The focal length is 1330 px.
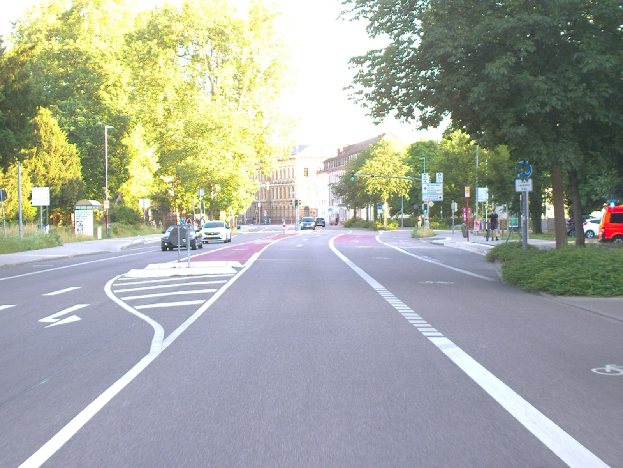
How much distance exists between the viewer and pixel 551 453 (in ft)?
28.4

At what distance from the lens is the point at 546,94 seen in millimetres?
28417

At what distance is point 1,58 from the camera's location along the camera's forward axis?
45494 millimetres

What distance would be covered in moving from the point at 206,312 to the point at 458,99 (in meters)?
10.9

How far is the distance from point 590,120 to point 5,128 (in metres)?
21.3

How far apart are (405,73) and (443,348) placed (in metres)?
15.7

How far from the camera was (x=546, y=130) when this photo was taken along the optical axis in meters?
30.1

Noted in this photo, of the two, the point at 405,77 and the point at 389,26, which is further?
the point at 389,26

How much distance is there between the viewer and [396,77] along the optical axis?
30.3 metres

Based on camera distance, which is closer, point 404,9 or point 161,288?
point 161,288

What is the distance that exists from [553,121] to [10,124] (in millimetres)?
19951

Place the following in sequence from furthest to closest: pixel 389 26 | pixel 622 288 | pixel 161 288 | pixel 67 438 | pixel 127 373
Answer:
pixel 389 26 → pixel 161 288 → pixel 622 288 → pixel 127 373 → pixel 67 438

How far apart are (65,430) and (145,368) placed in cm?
378

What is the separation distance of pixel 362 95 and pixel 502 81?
3232 millimetres

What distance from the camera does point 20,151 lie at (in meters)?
46.3

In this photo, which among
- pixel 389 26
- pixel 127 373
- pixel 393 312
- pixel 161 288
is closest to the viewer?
pixel 127 373

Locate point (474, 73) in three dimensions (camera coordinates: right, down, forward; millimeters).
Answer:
(3592, -3491, 29294)

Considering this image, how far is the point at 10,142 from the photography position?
144 ft

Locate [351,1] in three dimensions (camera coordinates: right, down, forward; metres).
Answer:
(0.97, -5.65, 32.70)

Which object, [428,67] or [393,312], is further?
[428,67]

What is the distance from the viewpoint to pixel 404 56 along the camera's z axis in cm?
3021

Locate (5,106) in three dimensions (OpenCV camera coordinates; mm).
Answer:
(-9993, -4116, 43507)

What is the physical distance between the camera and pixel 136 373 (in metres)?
12.7
